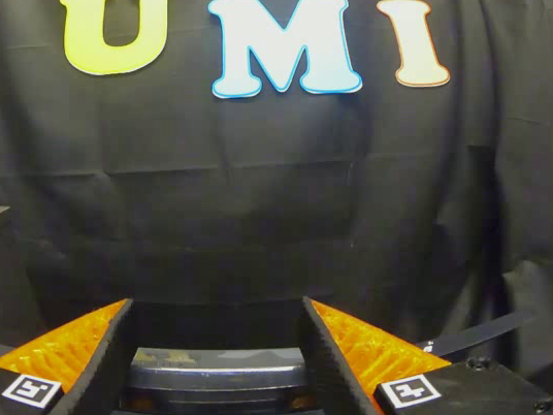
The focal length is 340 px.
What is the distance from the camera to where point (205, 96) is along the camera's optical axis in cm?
73.0

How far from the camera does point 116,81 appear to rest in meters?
0.70

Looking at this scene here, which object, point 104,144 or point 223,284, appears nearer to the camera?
point 104,144

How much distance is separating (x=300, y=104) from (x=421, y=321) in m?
0.87

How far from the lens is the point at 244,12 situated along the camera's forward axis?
2.248 feet

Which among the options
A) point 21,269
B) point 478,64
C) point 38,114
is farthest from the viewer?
point 478,64

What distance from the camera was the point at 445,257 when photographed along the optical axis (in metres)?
0.94

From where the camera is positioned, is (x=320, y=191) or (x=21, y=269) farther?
(x=320, y=191)

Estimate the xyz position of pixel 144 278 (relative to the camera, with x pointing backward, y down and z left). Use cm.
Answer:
(-80.7, 21.6, 33.1)

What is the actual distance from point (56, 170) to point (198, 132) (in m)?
0.38

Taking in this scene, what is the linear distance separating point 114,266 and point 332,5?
3.142 feet

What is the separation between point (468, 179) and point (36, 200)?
118.6cm

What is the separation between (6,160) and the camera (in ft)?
2.16

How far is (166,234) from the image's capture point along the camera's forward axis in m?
0.79

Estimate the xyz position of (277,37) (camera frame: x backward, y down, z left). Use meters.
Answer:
(-0.707, -0.458, -0.014)

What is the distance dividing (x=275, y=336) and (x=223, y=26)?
36.88 inches

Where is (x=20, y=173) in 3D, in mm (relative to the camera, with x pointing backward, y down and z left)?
(-680, -84, 651)

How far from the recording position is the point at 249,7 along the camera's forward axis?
683 millimetres

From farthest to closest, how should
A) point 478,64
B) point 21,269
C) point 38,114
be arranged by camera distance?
point 478,64 → point 38,114 → point 21,269

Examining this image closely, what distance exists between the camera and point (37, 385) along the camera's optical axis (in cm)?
6.1

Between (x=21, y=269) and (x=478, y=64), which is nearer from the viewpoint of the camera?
(x=21, y=269)

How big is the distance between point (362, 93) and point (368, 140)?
0.440 ft

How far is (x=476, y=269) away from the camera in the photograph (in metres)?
0.93
